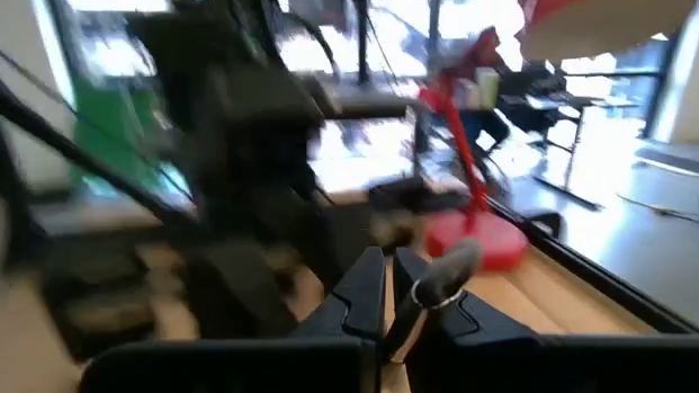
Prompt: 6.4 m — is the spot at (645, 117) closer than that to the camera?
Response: yes

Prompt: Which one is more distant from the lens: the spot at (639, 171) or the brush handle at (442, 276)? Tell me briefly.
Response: Looks like the spot at (639, 171).

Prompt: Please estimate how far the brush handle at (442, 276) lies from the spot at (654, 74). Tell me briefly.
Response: 4.97 m

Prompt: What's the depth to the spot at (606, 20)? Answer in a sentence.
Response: It's 0.28 m away.

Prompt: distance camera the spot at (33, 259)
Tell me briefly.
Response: 0.53 m from the camera.

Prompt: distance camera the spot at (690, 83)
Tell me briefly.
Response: Estimated at 3.65 m.

